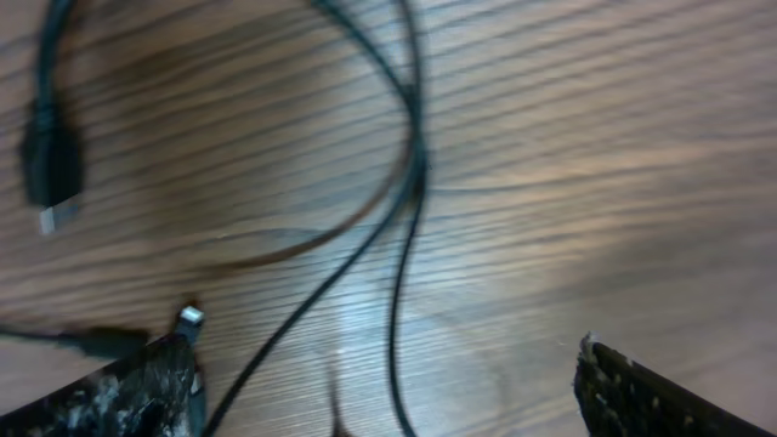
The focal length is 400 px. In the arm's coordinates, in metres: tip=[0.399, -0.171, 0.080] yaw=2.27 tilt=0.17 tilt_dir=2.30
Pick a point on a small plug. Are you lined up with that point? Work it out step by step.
Small plug: at (52, 169)
Going straight down, the gripper lands at: (354, 211)
Error right in the picture ~ -0.104 m
Error up in the picture ~ 0.027 m
Picture right, in the arm's axes = (cos(yaw), sin(yaw)) = (cos(2.27), sin(2.27)) = (-0.644, 0.765)
Picture up, in the arm's axes = (-sin(yaw), cos(yaw)) = (-0.765, -0.644)
Move = error right * picture right + error up * picture up = -0.104 * (-0.644, 0.765) + 0.027 * (-0.765, -0.644) = (0.046, -0.097) m
New position = tip + move = (0.399, -0.171) + (0.046, -0.097) = (0.445, -0.268) m
Length of the move = sqrt(0.046**2 + (-0.097)**2) = 0.107 m
Lined up (within 0.02 m)? 0.107 >= 0.02, so no
